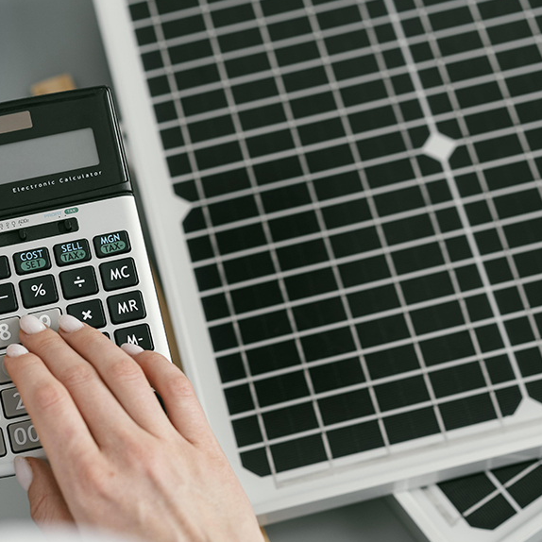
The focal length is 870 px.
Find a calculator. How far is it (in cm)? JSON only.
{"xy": [24, 245], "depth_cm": 40.2}
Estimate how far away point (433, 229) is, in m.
0.511
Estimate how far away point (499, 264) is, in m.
0.506
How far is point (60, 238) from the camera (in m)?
0.404
